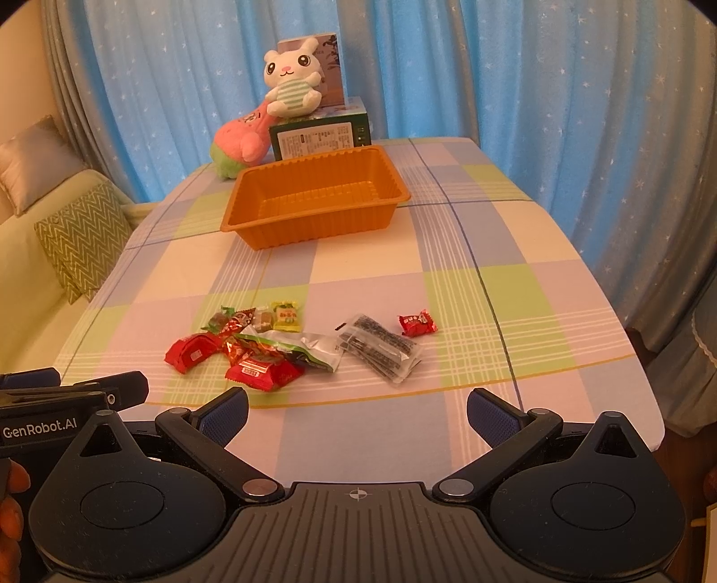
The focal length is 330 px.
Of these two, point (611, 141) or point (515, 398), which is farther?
point (611, 141)

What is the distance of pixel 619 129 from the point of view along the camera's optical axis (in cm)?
65.5

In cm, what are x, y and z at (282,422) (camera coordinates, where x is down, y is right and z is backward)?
(10.4, -7.0, -29.6)

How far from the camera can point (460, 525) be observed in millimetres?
46

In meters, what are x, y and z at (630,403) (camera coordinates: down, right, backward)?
(0.095, 0.279, -0.250)

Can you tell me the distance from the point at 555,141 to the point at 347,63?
612 millimetres

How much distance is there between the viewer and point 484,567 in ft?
0.119

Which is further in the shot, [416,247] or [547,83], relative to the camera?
[547,83]

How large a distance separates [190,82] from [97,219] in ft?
2.138

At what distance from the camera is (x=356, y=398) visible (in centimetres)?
30.8

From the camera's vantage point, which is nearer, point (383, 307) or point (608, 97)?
point (383, 307)

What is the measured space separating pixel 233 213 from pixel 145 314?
0.204m

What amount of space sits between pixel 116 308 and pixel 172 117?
1.002 metres

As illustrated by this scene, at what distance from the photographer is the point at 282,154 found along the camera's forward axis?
0.637 meters

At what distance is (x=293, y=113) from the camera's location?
60.0cm

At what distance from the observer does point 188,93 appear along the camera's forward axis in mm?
916

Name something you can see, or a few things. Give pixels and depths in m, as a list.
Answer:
- orange tray [251, 233]: 0.462 m

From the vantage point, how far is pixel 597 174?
797 millimetres
